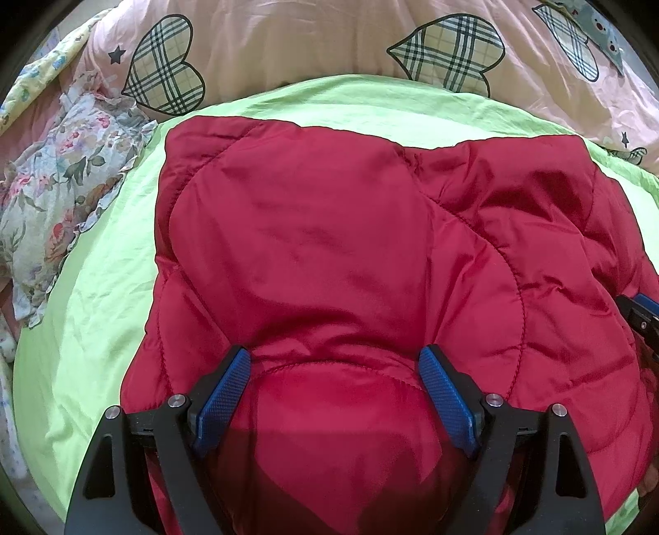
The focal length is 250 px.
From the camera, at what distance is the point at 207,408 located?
67 mm

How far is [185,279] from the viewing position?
0.118m

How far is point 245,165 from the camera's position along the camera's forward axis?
0.409 feet

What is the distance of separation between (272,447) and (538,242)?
18.0cm

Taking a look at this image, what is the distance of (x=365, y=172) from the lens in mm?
130

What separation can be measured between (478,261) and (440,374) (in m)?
0.073

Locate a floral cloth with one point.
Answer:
(62,198)

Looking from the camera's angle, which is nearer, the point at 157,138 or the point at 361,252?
the point at 361,252

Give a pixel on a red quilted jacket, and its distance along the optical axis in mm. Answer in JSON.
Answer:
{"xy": [330, 255], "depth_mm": 119}

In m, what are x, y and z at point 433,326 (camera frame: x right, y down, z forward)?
(0.052, 0.027, 0.121)

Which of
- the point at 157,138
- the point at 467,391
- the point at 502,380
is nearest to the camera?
the point at 467,391

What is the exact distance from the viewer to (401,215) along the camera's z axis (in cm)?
12.9

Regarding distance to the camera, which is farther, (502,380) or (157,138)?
(157,138)

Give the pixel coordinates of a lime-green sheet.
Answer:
(95, 313)

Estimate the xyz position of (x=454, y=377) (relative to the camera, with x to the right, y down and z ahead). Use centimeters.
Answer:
(4.6, 3.9, 8.2)

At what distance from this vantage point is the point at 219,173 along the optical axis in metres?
0.124

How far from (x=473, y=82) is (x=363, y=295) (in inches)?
16.19

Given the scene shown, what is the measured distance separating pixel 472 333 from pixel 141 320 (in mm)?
263

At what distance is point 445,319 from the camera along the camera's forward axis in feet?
0.402

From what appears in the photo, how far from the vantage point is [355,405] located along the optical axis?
99 millimetres
